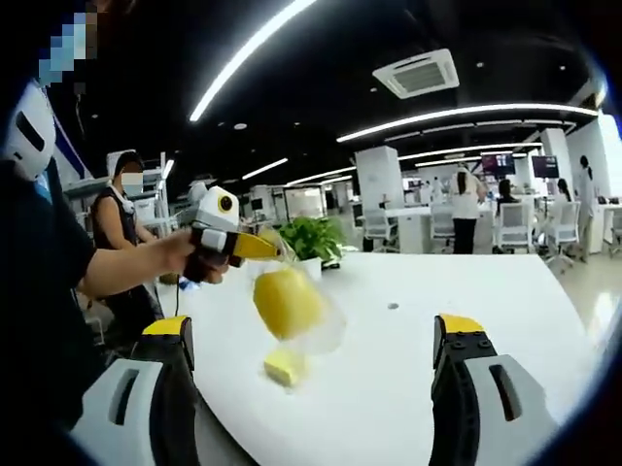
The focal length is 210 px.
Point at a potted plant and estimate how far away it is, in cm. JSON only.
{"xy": [314, 238], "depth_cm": 87.7}
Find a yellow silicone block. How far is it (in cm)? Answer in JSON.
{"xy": [284, 364], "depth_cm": 37.8}
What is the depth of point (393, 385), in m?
0.300
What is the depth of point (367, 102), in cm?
287.6
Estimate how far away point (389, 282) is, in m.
0.800
